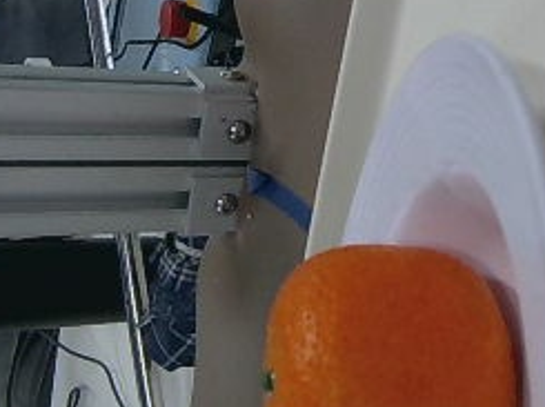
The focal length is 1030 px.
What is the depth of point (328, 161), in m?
0.35
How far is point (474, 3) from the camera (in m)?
0.29
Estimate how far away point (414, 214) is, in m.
0.26
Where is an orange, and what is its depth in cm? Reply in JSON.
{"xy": [392, 376], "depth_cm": 19.4}
